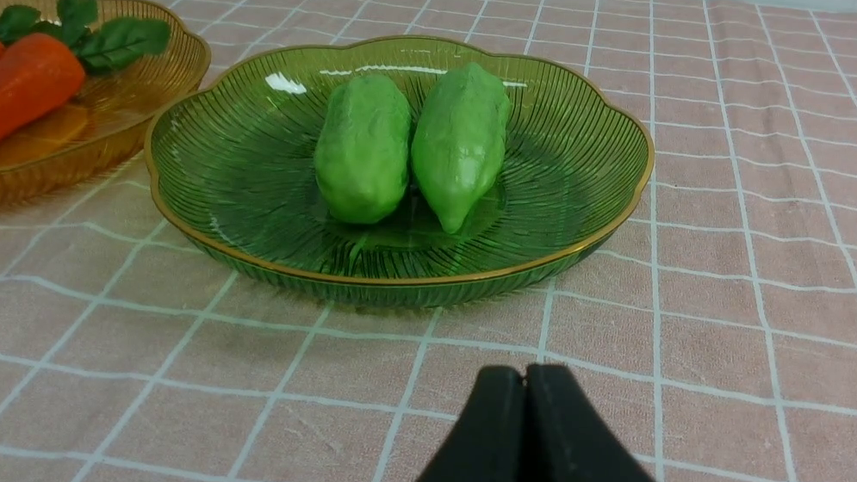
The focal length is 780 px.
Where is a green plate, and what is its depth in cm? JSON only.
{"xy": [231, 139], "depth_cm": 42.2}
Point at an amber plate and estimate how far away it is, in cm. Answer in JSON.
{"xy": [28, 167], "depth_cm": 37.9}
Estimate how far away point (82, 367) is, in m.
0.31
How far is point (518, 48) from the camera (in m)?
0.60
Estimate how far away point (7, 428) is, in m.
0.28
